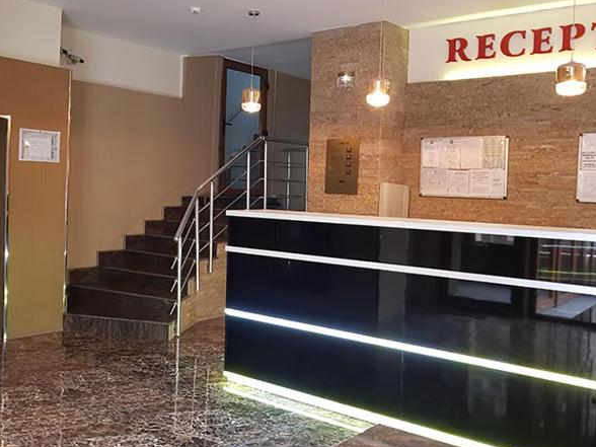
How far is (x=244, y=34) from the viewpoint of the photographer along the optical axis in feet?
23.1

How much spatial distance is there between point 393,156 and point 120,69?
11.8ft

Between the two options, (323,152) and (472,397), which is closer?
(472,397)

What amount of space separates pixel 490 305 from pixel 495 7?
3571 millimetres

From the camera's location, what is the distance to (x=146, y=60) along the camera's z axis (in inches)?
309

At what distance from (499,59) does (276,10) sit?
91.0 inches

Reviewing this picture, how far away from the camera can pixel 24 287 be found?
6055 mm

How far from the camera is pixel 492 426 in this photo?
3.52m

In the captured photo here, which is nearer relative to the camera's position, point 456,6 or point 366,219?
point 366,219

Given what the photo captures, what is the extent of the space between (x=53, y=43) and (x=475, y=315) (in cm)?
501

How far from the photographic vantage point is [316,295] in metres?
4.26

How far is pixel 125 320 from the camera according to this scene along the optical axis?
6.23 m

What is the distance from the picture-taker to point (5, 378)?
187 inches

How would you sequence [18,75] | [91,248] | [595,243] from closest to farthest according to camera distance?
[595,243] < [18,75] < [91,248]

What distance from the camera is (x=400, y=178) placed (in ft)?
22.1

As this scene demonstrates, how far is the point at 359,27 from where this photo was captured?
649 cm

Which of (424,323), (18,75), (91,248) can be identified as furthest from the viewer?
(91,248)

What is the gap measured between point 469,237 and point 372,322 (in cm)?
86

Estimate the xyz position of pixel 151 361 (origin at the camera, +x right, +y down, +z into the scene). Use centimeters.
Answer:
(-129, 121, 537)

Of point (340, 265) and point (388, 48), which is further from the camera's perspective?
point (388, 48)

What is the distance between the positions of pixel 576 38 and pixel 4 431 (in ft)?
18.8

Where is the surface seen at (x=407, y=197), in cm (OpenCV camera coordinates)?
(121, -29, 679)

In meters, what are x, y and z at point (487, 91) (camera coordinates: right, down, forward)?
(1.92, -1.34, 6.24)
